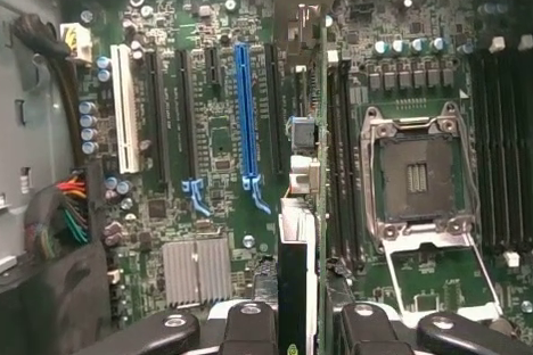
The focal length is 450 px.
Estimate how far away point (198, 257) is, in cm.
30.6
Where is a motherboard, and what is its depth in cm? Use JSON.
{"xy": [199, 97], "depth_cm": 31.2}
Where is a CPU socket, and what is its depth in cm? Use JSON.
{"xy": [416, 176], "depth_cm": 31.5}
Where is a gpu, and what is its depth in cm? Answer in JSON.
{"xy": [300, 249], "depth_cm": 12.9}
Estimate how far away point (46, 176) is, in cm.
27.3
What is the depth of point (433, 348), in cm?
9.5
